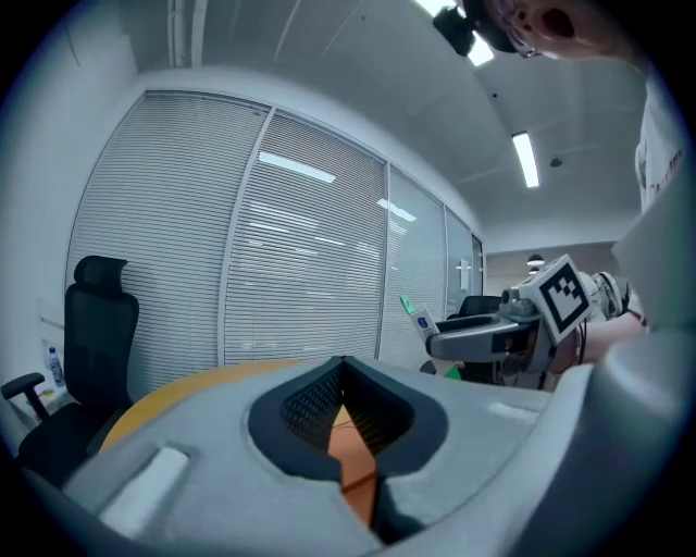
Question: I'd like the distance from the camera to pixel x=440, y=247. Tell me briefly.
Answer: Somewhere near 1.85 m.

Question: Depth of the package at x=419, y=319 from the viewer? Tell me briefly.
Answer: Roughly 0.17 m.

Question: I want the depth gap: how far behind pixel x=289, y=301 is pixel x=405, y=138? Tell me briefly.
Answer: by 0.70 m

